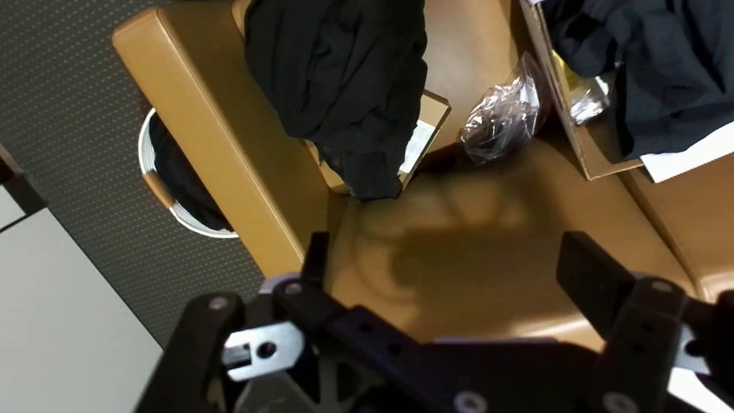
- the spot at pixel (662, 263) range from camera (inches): 23
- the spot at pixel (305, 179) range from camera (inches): 37
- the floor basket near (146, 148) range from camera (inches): 45
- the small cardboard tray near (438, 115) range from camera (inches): 34
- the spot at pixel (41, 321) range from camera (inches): 60
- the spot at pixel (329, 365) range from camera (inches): 4
